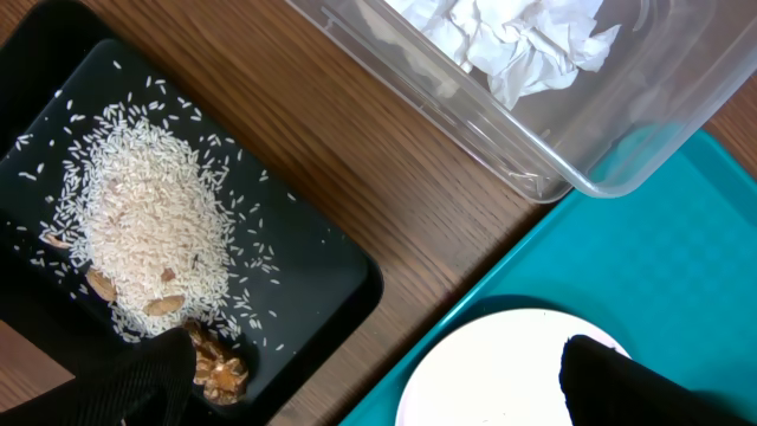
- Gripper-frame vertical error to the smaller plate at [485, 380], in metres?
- down 0.167 metres
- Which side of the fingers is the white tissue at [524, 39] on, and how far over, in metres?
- right 0.087 metres
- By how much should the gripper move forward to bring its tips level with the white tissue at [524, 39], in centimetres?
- approximately 18.2 centimetres
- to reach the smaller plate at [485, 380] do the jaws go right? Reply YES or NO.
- YES
